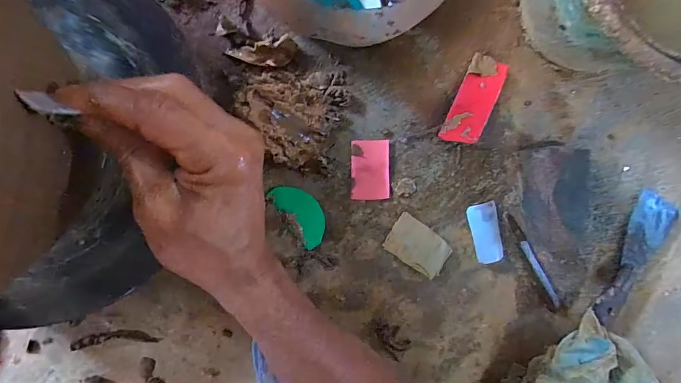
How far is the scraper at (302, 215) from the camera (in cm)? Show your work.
Edge pixels: (275, 186), (318, 245)
Physical size ≈ 8.8 cm
Apparent size = √((318 - 275)² + (245 - 186)²) = 73 px
Focal length ≈ 380 px
Distance from the camera = focal length · physical size / apparent size = 380 · 8.8 / 73 = 45.8 cm
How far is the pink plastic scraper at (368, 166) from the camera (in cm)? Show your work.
Edge pixels: (369, 139), (370, 200)
Physical size ≈ 7.4 cm
Apparent size = √((370 - 369)² + (200 - 139)²) = 61 px
Distance from the camera = focal length · physical size / apparent size = 380 · 7.4 / 61 = 46.1 cm
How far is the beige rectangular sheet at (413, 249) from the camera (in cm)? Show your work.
Edge pixels: (391, 228), (444, 264)
Physical size ≈ 8.0 cm
Apparent size = √((444 - 391)² + (264 - 228)²) = 64 px
Distance from the camera = focal length · physical size / apparent size = 380 · 8.0 / 64 = 47.5 cm
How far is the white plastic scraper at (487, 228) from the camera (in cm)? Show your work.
Edge pixels: (480, 203), (494, 263)
Physical size ≈ 7.8 cm
Apparent size = √((494 - 480)² + (263 - 203)²) = 62 px
Distance from the camera = focal length · physical size / apparent size = 380 · 7.8 / 62 = 47.8 cm
